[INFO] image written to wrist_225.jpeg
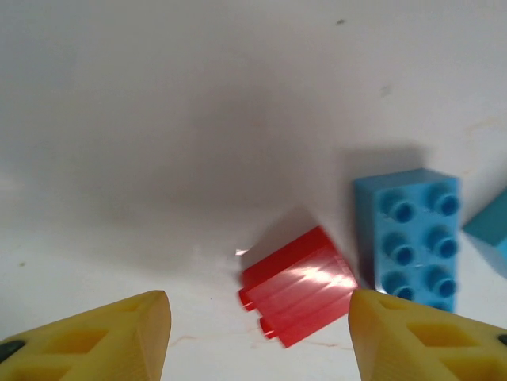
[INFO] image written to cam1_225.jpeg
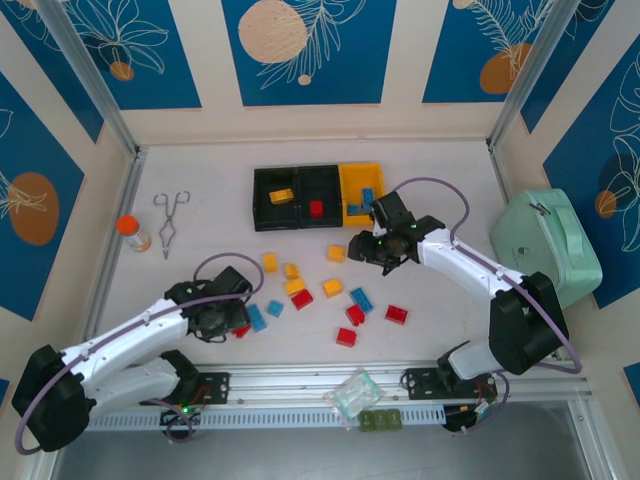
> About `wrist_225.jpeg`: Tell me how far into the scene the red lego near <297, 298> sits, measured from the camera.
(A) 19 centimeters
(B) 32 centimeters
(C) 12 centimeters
(C) 12 centimeters
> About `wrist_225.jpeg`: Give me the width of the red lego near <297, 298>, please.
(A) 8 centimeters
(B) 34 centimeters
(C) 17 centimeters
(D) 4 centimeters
(D) 4 centimeters
